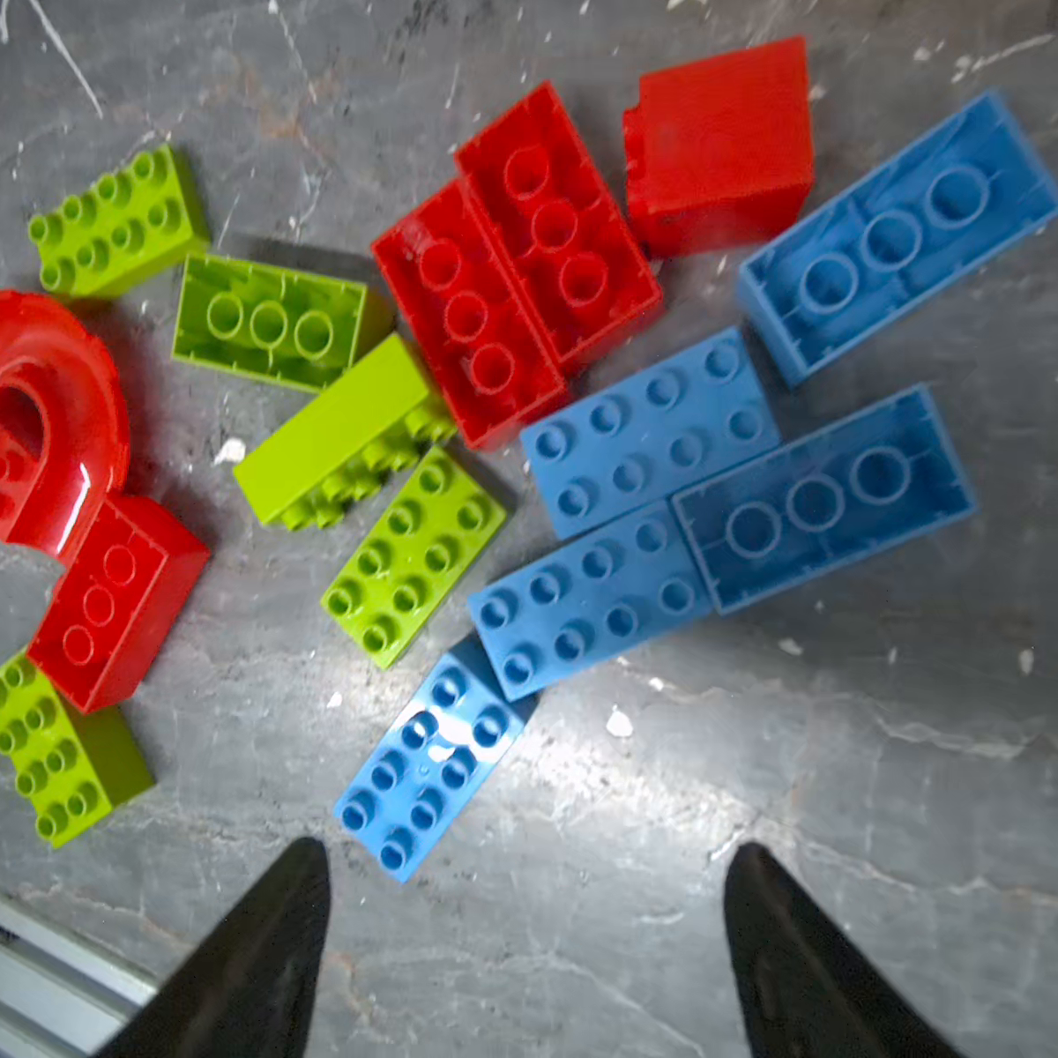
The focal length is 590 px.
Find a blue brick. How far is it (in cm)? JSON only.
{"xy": [868, 482], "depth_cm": 15.2}
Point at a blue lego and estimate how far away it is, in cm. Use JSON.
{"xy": [963, 192], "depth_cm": 14.3}
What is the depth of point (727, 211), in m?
0.150
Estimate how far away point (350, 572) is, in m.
0.192
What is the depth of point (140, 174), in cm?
20.3
